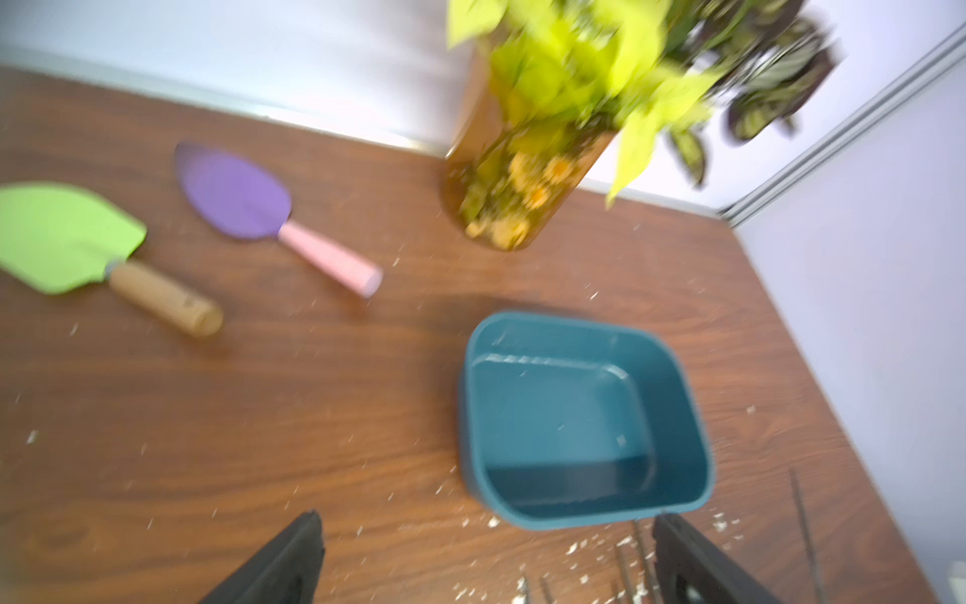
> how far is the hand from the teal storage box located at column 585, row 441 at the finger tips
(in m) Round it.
Approximately 0.28 m
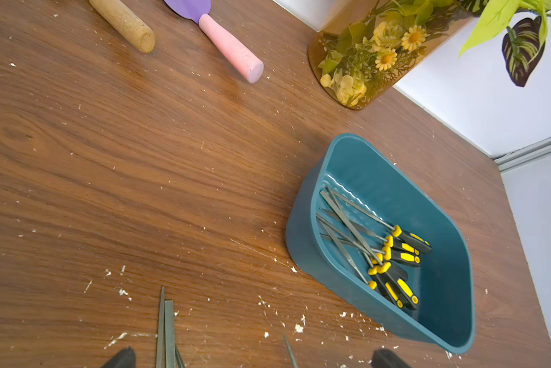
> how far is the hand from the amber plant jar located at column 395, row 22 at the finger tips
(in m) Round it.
Approximately 0.39 m
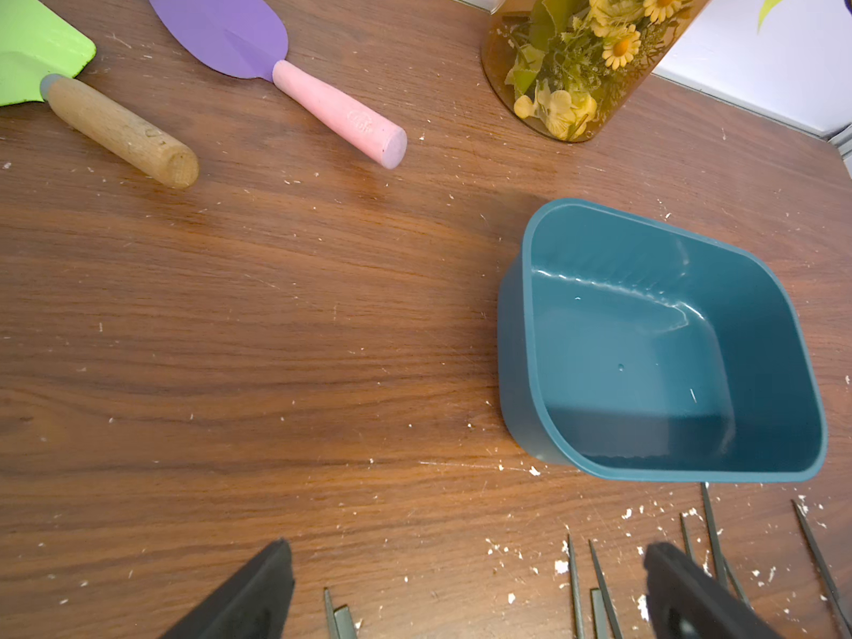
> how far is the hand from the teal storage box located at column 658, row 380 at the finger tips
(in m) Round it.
Approximately 0.26 m
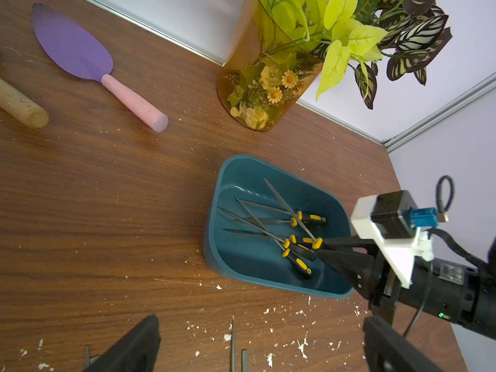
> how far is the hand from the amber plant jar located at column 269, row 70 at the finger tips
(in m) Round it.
Approximately 0.34 m
